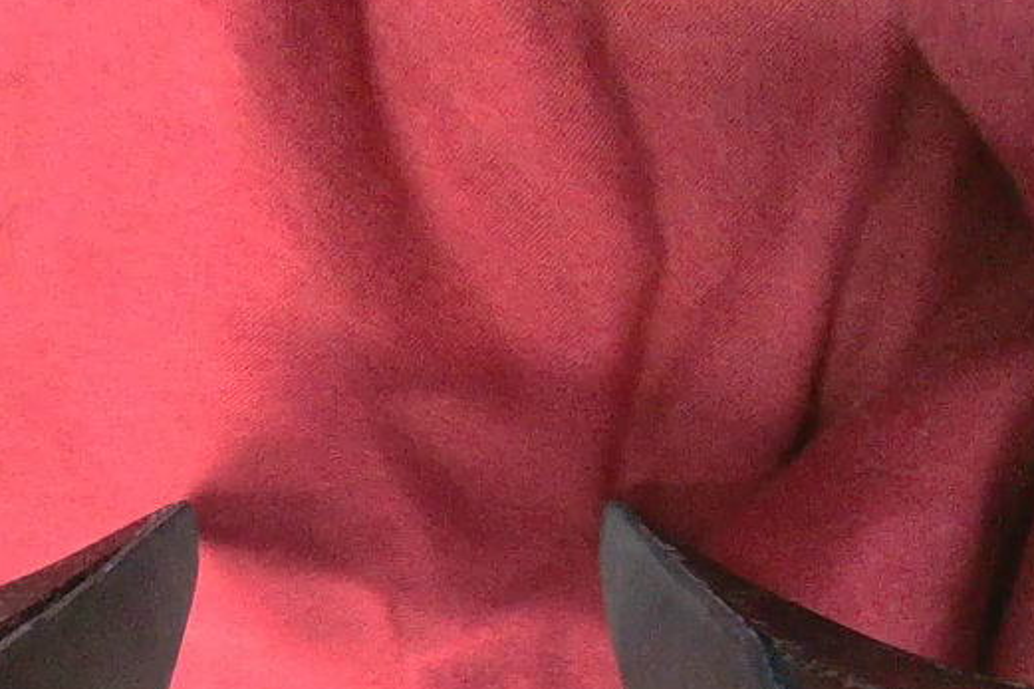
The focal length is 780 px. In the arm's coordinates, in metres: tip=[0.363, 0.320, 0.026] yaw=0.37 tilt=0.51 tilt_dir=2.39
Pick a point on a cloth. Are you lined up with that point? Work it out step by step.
Cloth: at (397, 259)
Where the gripper would land: (397, 525)
Offset right in the image ≈ 0.002 m
Offset up in the image ≈ 0.051 m
Image right, in the arm's axes = (cos(yaw), sin(yaw)) = (cos(0.37), sin(0.37)) = (0.932, 0.362)
Image up, in the arm's axes = (-sin(yaw), cos(yaw)) = (-0.362, 0.932)
Move = offset right × image right + offset up × image up = 0.002 × (0.932, 0.362) + 0.051 × (-0.362, 0.932) = (-0.017, 0.048) m
Goal = tip + move = (0.363, 0.320) + (-0.017, 0.048) = (0.346, 0.368) m
Length of the move = √((-0.017)² + 0.048²) = 0.051 m
Lined up (within 0.02 m)? 0.051 ≥ 0.02, so no
